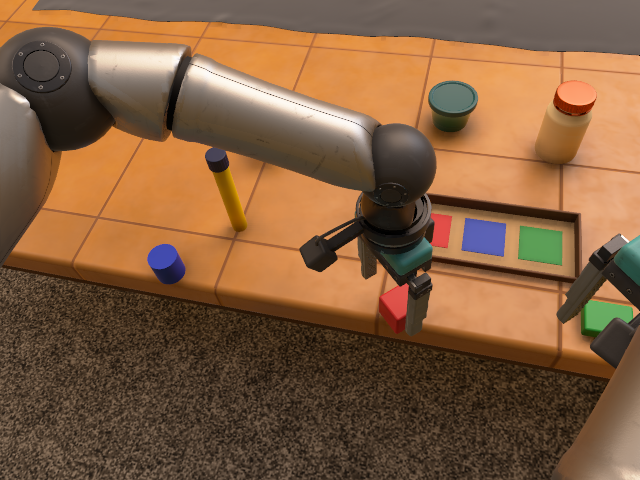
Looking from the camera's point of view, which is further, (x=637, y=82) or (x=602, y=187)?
(x=637, y=82)

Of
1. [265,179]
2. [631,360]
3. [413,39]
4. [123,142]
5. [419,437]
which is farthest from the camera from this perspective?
[419,437]

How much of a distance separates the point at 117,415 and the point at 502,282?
1.117 meters

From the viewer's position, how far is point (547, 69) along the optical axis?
0.934 m

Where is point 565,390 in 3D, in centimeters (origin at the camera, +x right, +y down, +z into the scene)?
(60.8, 37.3, 137.0)

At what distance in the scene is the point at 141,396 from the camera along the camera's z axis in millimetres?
1453

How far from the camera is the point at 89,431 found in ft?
4.633

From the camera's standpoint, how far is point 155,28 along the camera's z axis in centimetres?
109.7

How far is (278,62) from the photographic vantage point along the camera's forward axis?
1.005 metres

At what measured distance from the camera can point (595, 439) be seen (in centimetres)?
23.6

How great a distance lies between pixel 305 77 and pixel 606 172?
51.0cm

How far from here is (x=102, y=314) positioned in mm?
1604

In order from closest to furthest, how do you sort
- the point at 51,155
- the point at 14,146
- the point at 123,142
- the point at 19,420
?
the point at 14,146
the point at 51,155
the point at 123,142
the point at 19,420

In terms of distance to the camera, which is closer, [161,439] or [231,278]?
[231,278]

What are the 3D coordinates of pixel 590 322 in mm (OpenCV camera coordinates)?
(319, 97, 653)

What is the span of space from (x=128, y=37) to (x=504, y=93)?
720 mm

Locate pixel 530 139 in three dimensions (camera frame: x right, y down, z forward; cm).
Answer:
(32.3, -15.4, 84.8)

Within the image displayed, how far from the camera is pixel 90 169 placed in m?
0.891

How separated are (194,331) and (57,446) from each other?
0.437m

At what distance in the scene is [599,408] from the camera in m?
0.248

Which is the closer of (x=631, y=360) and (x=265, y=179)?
(x=631, y=360)

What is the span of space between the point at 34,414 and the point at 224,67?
1.362m

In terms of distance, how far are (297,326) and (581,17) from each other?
0.989 meters
